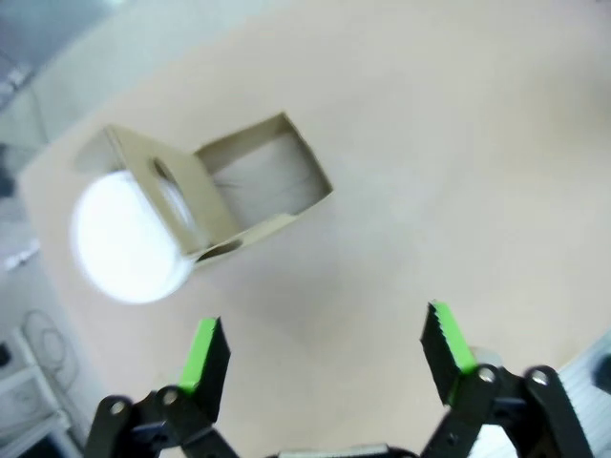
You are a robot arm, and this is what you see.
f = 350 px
What's the depth of the carrier at (259,191) in this frame (millimeters)? Reply in plain English. It's roughly 377 mm from the lens.
Calculate the distance from point (52,198) to the carrier at (259,191). I need it in millimeters. Reply in plain English. Just about 306 mm.
Measure the straight-line distance from point (59,379) to point (470,114). I need it in millimeters. Reply in plain English. approx 2003 mm
